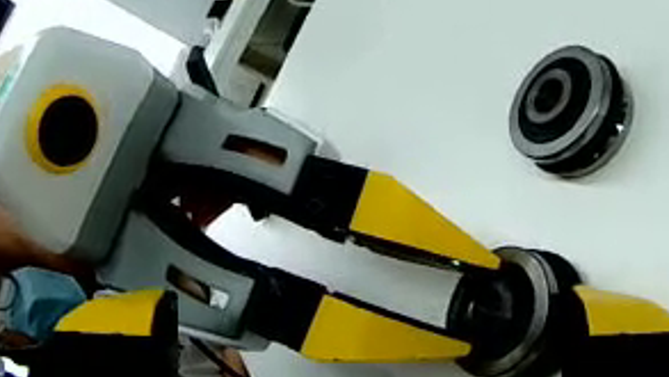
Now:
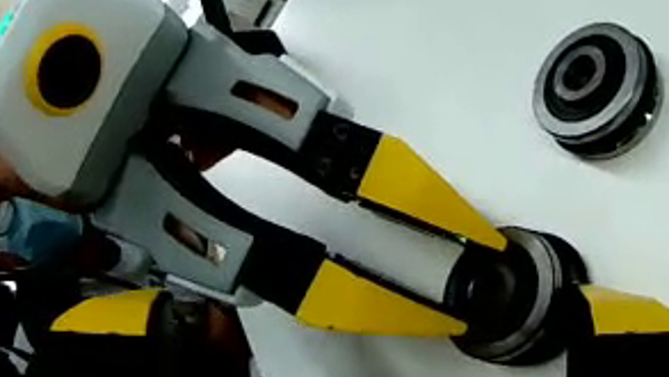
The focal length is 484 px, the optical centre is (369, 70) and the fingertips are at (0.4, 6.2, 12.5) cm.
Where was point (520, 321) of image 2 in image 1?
[520, 335]
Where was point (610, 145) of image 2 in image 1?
[586, 159]
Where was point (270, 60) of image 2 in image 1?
[258, 113]
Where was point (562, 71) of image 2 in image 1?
[533, 97]
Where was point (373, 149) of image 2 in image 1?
[361, 185]
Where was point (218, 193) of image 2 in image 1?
[217, 245]
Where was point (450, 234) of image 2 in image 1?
[445, 258]
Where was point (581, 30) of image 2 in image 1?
[547, 57]
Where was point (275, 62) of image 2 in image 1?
[262, 115]
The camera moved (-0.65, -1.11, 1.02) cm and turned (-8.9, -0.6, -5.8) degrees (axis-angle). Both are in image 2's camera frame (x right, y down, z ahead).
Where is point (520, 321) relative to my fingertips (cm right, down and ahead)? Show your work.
In image 1: (520, 335)
Lens distortion: significant, but it mostly cancels in the depth
Without the rotation = (520, 335) rotated by (8.9, 0.6, 5.8) degrees = (493, 258)
Disparity in y = 258 - 321 = -63 px
Pixels from centre = 258 - 70 = 188 px
Depth = (focal length · move down - pixels from centre · move ahead) / disparity = (484 · (-1.11) - 188 · 1.02) / (-63) = (-537.24 - 191.76) / (-63) = -729 / (-63) = 11.6 cm
Right of the camera ≈ 4.1 cm
Down from the camera ≈ 6.9 cm
From the fingertips = (right, down, depth) - fingertips = (4.1, 6.9, 11.6) - (0.4, 6.2, 12.5) = (3.7, 0.7, -0.9) cm
Between the fingers? maybe
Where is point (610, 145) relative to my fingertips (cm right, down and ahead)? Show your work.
In image 1: (586, 159)
Lens distortion: significant, but it mostly cancels in the depth
Without the rotation = (586, 159) rotated by (8.9, 0.6, 5.8) degrees = (582, 104)
Disparity in y = 104 - 145 = -41 px
Pixels from centre = 104 - 70 = 34 px
Depth = (focal length · move down - pixels from centre · move ahead) / disparity = (484 · (-1.11) - 34 · 1.02) / (-41) = (-537.24 - 34.68) / (-41) = -571.92 / (-41) = 13.9 cm
Right of the camera ≈ 7.6 cm
Down from the camera ≈ 2.4 cm
From the fingertips = (right, down, depth) - fingertips = (7.6, 2.4, 13.9) - (0.4, 6.2, 12.5) = (7.2, -3.8, 1.4) cm
Between the fingers? no
